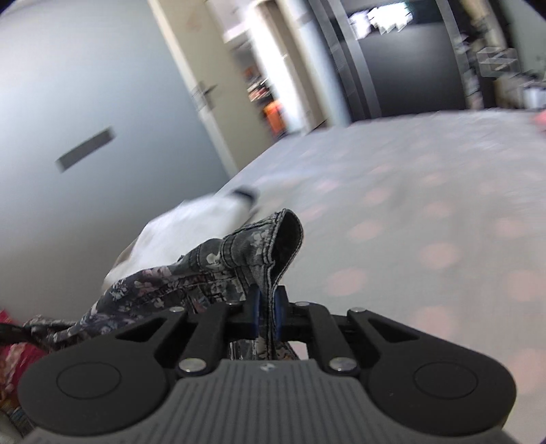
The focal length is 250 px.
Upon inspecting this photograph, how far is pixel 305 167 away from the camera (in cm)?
92.4

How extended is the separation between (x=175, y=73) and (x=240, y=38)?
7.350 feet

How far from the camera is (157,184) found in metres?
1.669

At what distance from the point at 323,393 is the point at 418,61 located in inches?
89.43

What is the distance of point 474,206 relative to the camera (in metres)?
0.404

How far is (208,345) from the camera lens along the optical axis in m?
0.065

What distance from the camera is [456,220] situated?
40.2 cm

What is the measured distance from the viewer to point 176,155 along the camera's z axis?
1.776 m

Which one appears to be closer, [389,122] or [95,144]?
[389,122]

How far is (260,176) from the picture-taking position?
1038 mm

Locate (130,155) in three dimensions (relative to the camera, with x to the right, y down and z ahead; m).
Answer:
(-0.950, -0.508, 1.503)

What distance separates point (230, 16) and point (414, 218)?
159.62 inches

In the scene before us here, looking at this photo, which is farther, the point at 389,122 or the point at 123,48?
the point at 123,48

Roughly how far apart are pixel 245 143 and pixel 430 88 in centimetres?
171.8

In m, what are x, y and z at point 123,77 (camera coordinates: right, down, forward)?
(-1.049, -1.091, 1.357)

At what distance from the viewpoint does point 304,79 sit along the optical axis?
326.8 centimetres

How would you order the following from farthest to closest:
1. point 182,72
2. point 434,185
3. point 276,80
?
1. point 276,80
2. point 182,72
3. point 434,185

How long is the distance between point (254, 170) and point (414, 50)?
1675mm

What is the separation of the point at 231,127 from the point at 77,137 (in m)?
1.305

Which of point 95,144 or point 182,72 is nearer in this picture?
point 95,144

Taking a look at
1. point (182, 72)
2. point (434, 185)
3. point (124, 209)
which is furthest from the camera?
point (182, 72)

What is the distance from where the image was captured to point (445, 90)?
1467 millimetres

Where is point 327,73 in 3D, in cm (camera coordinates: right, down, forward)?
(48.9, -136.5, 188.4)
